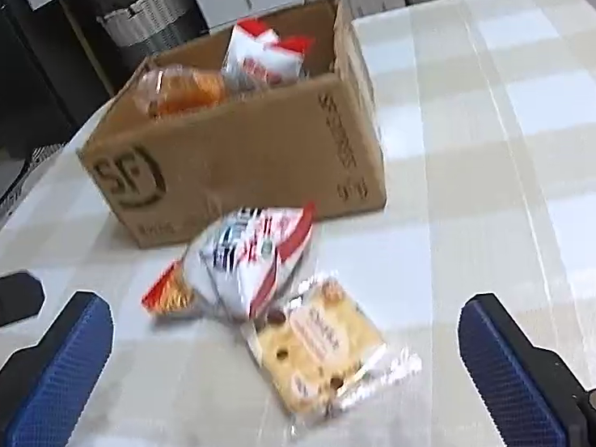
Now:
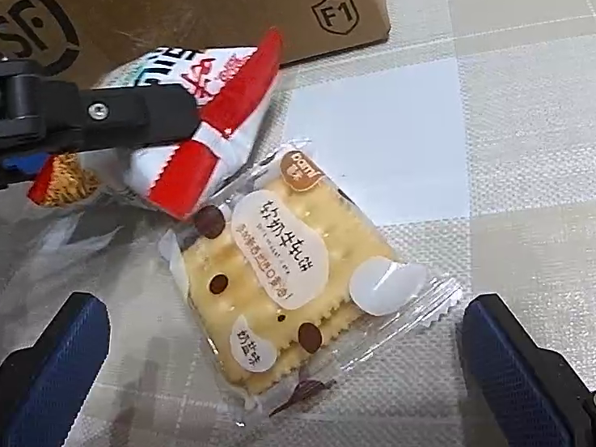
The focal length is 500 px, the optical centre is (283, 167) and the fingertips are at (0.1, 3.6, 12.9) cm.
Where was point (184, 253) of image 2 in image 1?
[259, 335]
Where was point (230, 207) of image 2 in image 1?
[289, 310]
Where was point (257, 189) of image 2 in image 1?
[306, 300]
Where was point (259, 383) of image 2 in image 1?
[304, 408]
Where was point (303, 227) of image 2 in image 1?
[334, 323]
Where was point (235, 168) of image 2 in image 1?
[283, 284]
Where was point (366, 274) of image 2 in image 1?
[370, 352]
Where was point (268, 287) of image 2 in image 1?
[313, 355]
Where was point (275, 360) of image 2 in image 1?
[315, 395]
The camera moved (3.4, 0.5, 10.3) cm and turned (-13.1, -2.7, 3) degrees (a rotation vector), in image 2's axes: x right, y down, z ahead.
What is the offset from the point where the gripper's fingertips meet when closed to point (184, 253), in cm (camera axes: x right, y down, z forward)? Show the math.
Match in image 1: (259, 335)
Lens distortion: small
Corrected for the turn = (259, 335) rotated by (13.1, 2.7, -3) degrees = (289, 215)
Disparity in x = 289 − 184 = 105 px
Pixels from centre = 289 − 283 = 6 px
Depth = (focal length × move right − pixels from centre × move ahead) / disparity = (500 × 3.4 − 6 × 10.3) / 105 = (1700 − 61.8) / 105 = 1638.2 / 105 = 15.6 cm
Right of the camera ≈ -3.2 cm
Down from the camera ≈ 2.8 cm
Offset = (right, down, depth) − fingertips = (-3.2, 2.8, 15.6) − (0.1, 3.6, 12.9) = (-3.3, -0.8, 2.7) cm
Between the fingers? no
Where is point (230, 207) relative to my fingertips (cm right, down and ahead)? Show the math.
Match in image 1: (289, 310)
Lens distortion: small
Corrected for the turn = (289, 310) rotated by (13.1, 2.7, -3) degrees = (316, 191)
Disparity in x = 316 − 230 = 86 px
Pixels from centre = 316 − 283 = 33 px
Depth = (focal length × move right − pixels from centre × move ahead) / disparity = (500 × 3.4 − 33 × 10.3) / 86 = (1700 − 339.9) / 86 = 1360.1 / 86 = 15.8 cm
Right of the camera = (x − centre x) × depth / focal length = (230 − 283) × 15.8 / 500 = -1.7 cm
Down from the camera = (y − centre y) × depth / focal length = (207 − 167) × 15.8 / 500 = 1.3 cm
Offset = (right, down, depth) − fingertips = (-1.7, 1.3, 15.8) − (0.1, 3.6, 12.9) = (-1.8, -2.3, 2.9) cm
Between the fingers? no
